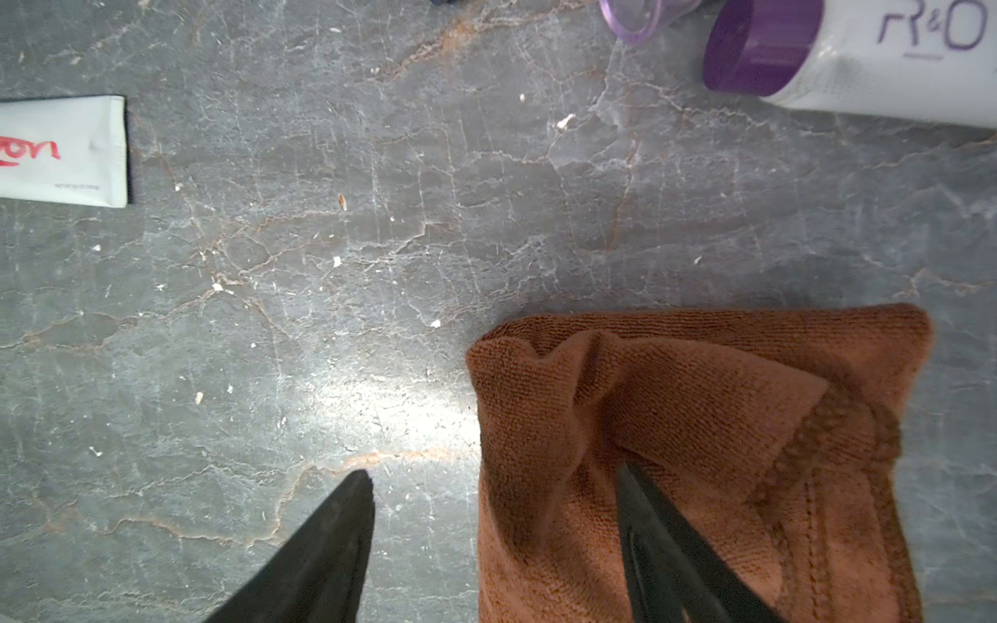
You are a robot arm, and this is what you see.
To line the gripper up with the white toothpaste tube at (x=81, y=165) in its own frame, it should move 20 cm to the left and 7 cm up.
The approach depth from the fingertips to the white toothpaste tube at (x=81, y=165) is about 11 cm.
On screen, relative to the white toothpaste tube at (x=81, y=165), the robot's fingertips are lower.
